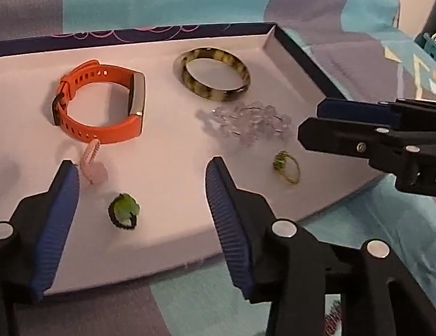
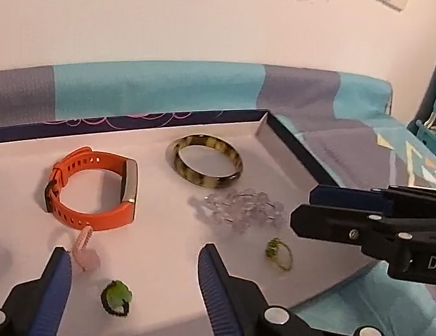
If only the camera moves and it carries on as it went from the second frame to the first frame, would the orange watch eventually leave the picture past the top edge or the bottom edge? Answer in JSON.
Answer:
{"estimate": "the top edge"}
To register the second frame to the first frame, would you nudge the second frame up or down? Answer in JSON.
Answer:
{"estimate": "up"}
